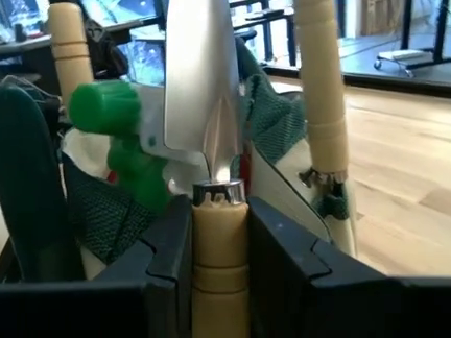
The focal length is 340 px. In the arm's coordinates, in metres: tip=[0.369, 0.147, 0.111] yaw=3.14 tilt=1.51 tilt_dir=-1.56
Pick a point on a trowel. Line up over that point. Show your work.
Trowel: at (205, 119)
Spot straight below the gripper: (223, 207)
Offset right in the image ≈ 0.000 m
Offset up in the image ≈ 0.005 m
Image right, in the arm's axes = (cos(yaw), sin(yaw)) = (cos(3.14), sin(3.14)) = (-1.000, 0.002)
Image up, in the arm's axes = (-sin(yaw), cos(yaw)) = (-0.002, -1.000)
Move = offset right × image right + offset up × image up = 0.000 × (-1.000, 0.002) + 0.005 × (-0.002, -1.000) = (0.000, -0.005) m
Target = tip + move = (0.369, 0.147) + (0.000, -0.005) = (0.369, 0.142) m
Distance to move = √(0.000² + (-0.005)²) = 0.005 m
Lined up already (within 0.02 m)? 0.005 < 0.02, so yes
